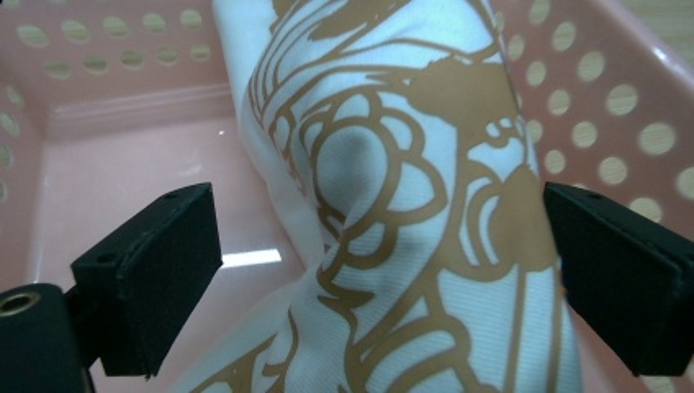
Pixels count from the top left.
<question>Depth reading at the surface at (586, 102)? [mm]</question>
<answer>115 millimetres.</answer>
<question>Depth reading at the surface at (450, 79)? [mm]</question>
<answer>71 millimetres.</answer>
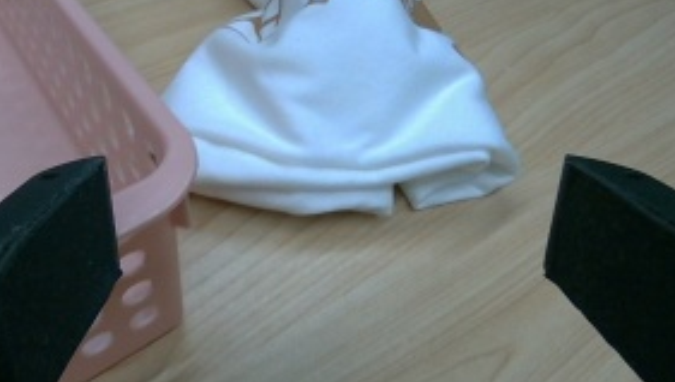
<question>Depth reading at the surface at (61, 291)? [mm]</question>
<answer>75 millimetres.</answer>
<question>Depth reading at the surface at (361, 58)? [mm]</question>
<answer>204 millimetres.</answer>
